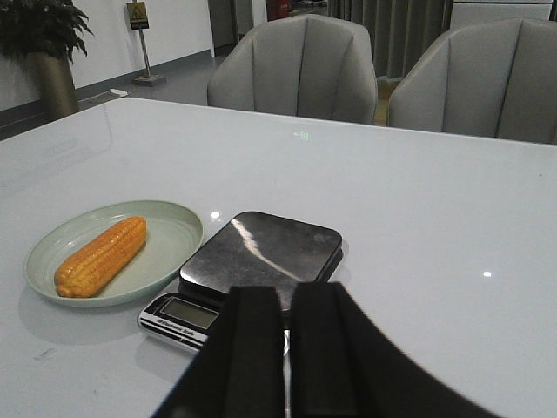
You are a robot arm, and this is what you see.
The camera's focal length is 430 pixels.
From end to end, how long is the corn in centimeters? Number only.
13.0
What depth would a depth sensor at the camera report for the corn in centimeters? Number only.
44.6
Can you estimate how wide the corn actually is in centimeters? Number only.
4.4
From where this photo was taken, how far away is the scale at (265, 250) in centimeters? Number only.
45.9
